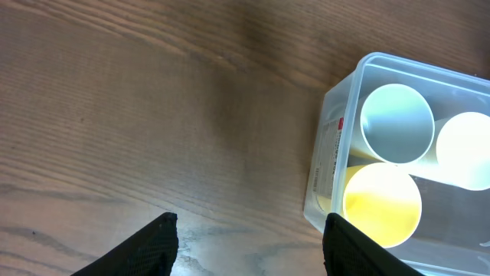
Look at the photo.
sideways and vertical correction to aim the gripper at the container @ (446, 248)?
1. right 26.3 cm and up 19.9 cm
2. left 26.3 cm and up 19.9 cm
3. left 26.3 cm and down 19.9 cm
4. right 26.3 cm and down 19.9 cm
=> 4
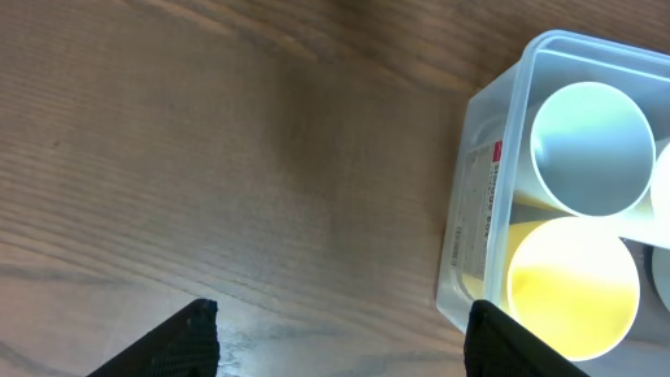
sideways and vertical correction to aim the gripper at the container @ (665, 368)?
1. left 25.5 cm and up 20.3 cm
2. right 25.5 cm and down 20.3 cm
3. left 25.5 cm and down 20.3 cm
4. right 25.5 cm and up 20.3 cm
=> 2
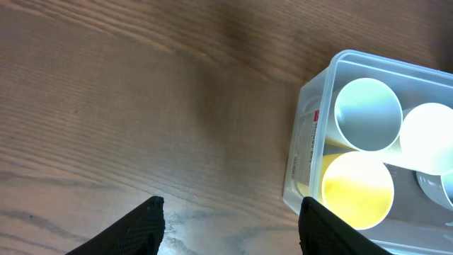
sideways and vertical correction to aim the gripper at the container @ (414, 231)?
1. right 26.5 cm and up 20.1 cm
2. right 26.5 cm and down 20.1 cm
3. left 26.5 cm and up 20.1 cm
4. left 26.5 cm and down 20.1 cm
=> 2
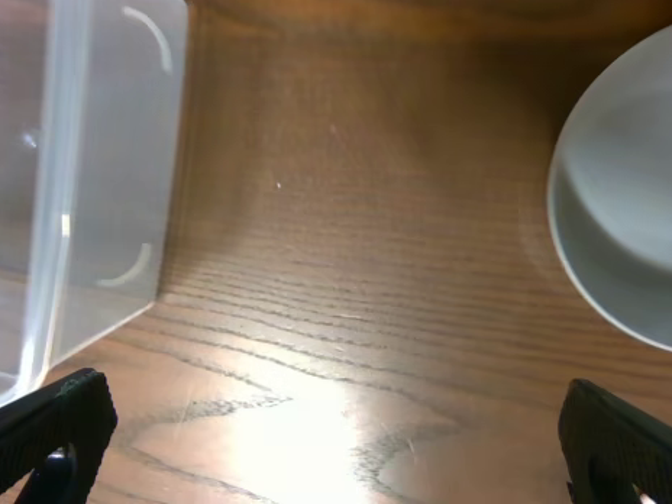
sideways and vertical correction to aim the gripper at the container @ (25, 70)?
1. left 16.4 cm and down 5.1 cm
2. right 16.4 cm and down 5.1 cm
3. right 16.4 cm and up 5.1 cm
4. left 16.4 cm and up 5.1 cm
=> 4
